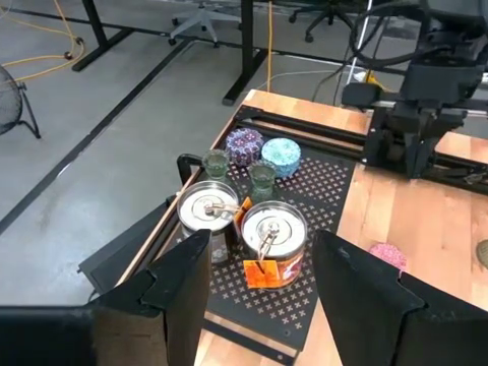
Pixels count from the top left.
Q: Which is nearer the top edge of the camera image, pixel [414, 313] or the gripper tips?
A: the gripper tips
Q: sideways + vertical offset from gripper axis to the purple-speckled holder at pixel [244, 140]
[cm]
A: right by 1.1 centimetres and down by 6.0 centimetres
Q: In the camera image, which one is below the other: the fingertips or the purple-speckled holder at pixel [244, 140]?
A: the fingertips
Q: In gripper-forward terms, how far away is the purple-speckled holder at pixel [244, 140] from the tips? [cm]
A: 44.3 centimetres
